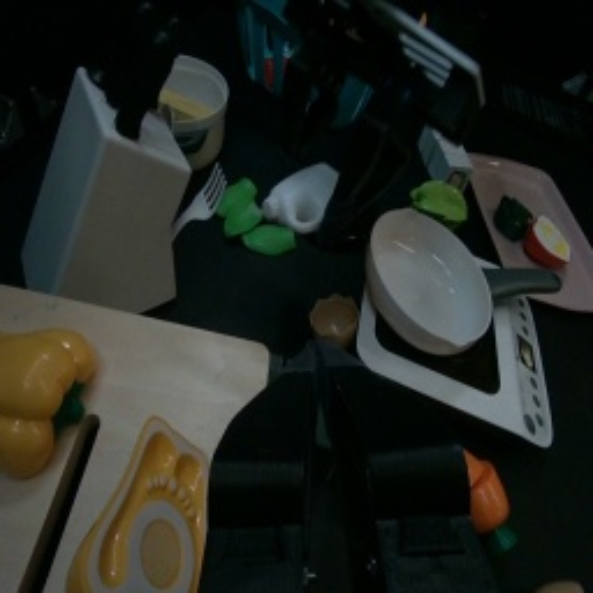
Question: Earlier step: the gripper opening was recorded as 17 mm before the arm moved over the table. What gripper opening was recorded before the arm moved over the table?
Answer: The recorded gripper opening was 17 mm.

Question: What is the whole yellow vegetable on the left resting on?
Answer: a light wooden board

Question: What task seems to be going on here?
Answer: A gripper seems to be handling toy food and kitchen items on a dark table.

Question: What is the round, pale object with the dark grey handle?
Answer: It is a frying pan.

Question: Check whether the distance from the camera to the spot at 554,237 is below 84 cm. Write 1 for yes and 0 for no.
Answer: 1

